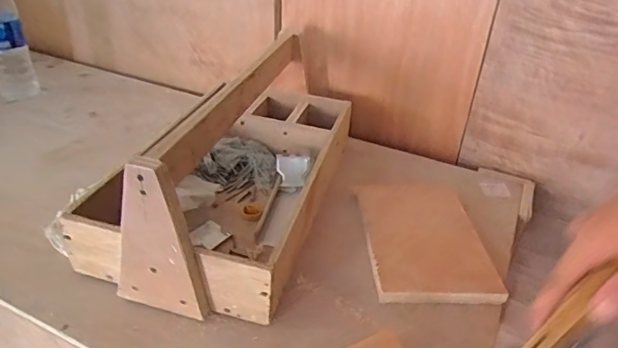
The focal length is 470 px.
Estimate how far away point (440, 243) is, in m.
0.684
